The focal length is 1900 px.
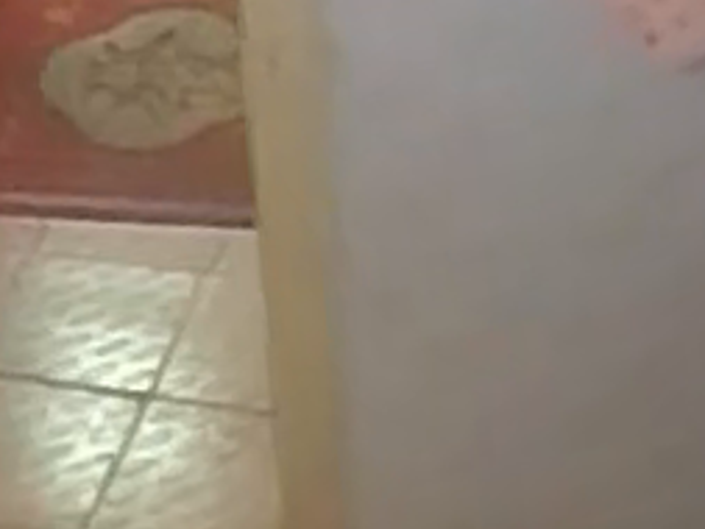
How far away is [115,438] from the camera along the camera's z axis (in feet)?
5.622

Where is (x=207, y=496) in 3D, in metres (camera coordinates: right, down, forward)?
(-0.132, 0.213, 1.752)

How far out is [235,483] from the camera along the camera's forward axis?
173.7 centimetres

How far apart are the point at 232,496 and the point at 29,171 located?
459 mm

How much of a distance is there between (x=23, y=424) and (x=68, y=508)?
14.5cm

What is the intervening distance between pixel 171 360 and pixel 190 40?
1.636ft

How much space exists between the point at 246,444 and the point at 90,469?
13.8cm

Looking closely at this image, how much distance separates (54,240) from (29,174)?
0.294 feet

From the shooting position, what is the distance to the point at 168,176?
2.041 meters

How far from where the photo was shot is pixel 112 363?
1783mm

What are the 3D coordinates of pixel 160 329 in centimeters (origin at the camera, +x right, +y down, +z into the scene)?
(-17.7, 6.1, 177.5)

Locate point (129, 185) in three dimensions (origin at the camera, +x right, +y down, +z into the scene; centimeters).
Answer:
(-23.5, -8.4, 204.9)

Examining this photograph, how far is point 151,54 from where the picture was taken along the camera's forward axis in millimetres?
2046

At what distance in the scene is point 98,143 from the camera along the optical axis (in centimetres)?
205.5

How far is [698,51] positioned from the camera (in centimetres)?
108.9

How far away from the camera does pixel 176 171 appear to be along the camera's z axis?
6.717 feet

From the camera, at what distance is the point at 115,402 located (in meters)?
1.784
